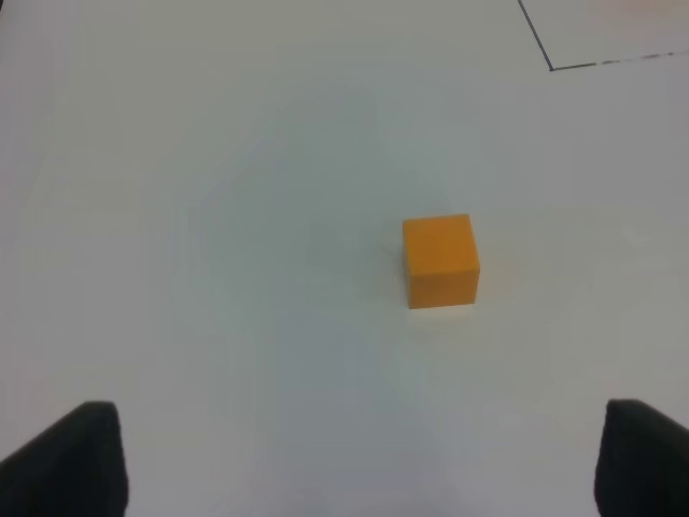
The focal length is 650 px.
the orange cube physical width: 4 cm
measured depth of the orange cube: 36 cm
the orange cube at column 440, row 260 distance from the black rectangle at column 560, row 65: 23 cm
